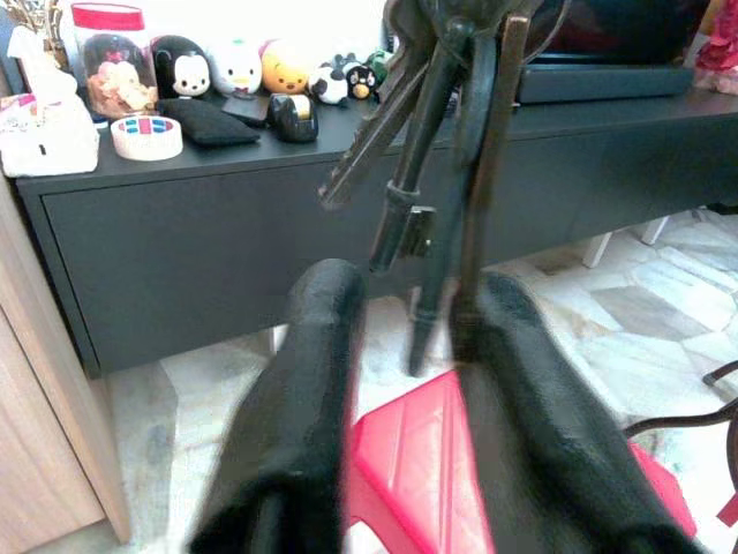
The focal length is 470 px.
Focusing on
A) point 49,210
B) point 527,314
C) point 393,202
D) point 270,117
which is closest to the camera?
point 527,314

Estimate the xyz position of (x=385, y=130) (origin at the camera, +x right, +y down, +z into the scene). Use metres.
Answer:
(0.003, -0.035, 0.116)

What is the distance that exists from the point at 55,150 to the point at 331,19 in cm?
69.1

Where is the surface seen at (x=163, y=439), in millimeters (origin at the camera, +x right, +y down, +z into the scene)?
(-412, 323, 909)

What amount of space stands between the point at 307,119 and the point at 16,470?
613 millimetres

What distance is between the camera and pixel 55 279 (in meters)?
0.624

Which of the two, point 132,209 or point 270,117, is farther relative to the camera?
point 270,117

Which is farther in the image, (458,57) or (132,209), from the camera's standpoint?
(132,209)

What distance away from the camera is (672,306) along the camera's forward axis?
1464mm

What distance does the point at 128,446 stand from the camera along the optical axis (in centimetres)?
88.8

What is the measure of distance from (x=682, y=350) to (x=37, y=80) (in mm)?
1522

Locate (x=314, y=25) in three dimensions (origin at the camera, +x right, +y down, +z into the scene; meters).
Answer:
(-0.132, -0.537, 1.018)

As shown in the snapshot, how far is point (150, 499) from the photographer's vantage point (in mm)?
815

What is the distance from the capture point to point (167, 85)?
0.842 metres

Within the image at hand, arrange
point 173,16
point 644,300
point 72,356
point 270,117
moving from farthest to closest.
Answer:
point 644,300 > point 173,16 > point 270,117 > point 72,356

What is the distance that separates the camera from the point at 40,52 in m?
0.557

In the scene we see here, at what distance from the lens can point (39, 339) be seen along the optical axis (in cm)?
50.4

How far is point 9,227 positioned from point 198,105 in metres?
0.352

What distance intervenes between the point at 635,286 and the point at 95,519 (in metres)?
1.553

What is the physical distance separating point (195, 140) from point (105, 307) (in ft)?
0.913

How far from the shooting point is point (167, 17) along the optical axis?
2.877 ft

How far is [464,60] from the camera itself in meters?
0.091

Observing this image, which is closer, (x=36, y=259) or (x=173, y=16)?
(x=36, y=259)
